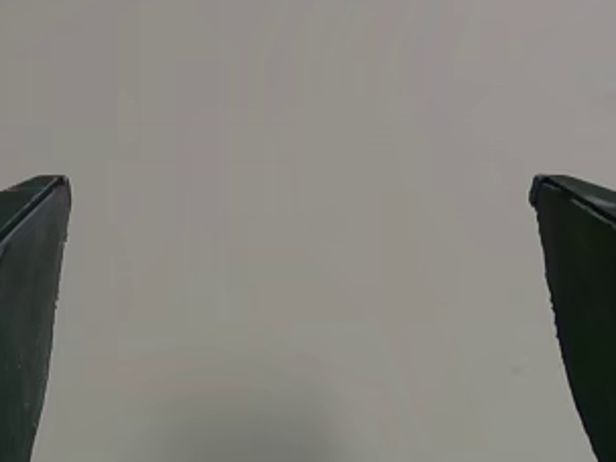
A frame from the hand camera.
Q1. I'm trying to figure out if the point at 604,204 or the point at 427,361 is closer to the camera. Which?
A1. the point at 604,204

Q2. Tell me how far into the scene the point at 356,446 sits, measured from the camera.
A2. 174mm

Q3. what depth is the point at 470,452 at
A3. 174mm

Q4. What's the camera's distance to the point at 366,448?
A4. 174mm

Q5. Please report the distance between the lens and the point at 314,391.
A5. 183mm

